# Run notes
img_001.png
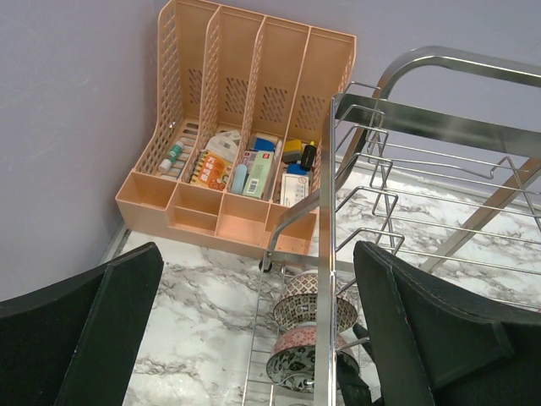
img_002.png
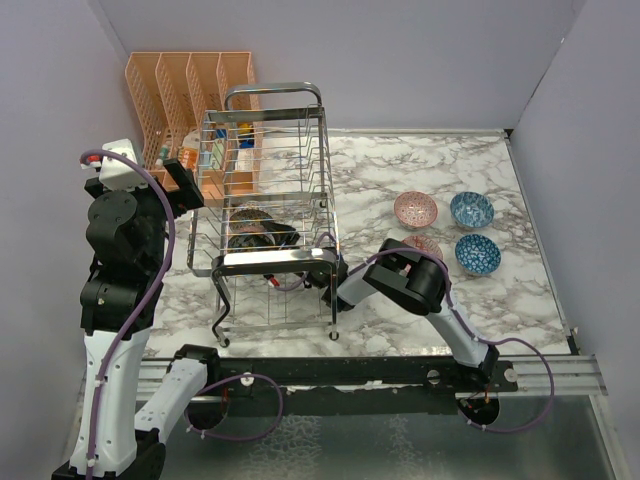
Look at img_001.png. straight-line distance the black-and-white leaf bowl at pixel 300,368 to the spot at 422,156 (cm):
55.9
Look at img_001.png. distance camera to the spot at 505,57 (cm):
56.5
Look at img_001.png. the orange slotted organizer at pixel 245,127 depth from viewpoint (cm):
63.3
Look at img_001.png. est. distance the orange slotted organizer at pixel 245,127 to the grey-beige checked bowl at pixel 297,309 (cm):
35.9
